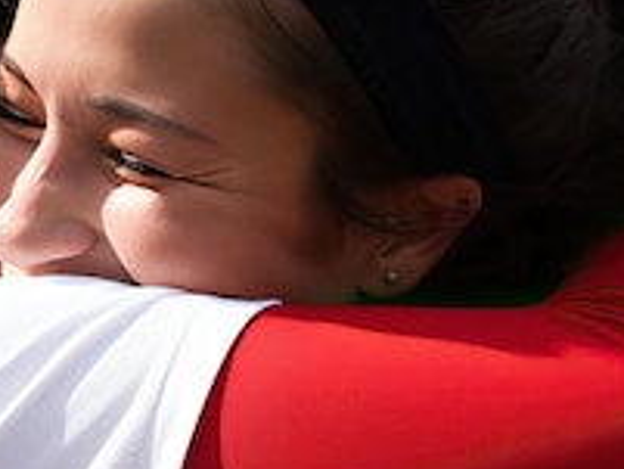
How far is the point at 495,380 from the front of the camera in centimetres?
129

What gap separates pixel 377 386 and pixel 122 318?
0.57 feet

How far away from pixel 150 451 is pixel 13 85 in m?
0.42

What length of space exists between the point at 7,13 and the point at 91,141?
295 mm

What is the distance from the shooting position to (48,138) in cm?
148

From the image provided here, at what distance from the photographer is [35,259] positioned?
147cm

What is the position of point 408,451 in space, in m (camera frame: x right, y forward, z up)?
(0.06, 1.25, -0.14)

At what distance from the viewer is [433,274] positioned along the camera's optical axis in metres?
1.62

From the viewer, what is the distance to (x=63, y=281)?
1.36m

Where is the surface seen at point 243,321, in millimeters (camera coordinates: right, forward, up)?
(-45, 1297, -57)

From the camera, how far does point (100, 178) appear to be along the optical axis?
1476 mm

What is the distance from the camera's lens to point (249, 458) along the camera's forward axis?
1.23 metres

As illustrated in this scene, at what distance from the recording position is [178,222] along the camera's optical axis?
1443mm

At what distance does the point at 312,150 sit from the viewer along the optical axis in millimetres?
1486

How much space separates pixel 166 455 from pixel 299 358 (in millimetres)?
113

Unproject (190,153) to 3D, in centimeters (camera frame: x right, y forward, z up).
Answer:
(-9, 144, 6)
